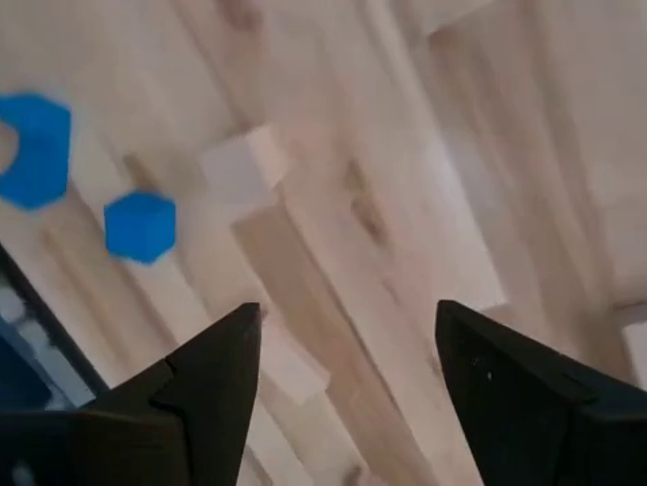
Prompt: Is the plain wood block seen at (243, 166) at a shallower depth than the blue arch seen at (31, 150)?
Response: Yes

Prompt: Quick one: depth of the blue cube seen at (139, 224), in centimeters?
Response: ~24 cm

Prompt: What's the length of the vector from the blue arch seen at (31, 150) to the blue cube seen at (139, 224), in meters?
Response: ~0.09 m

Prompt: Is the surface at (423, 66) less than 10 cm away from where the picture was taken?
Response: No

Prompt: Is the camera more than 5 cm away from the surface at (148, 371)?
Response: Yes

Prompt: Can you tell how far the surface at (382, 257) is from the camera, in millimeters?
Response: ~250 mm

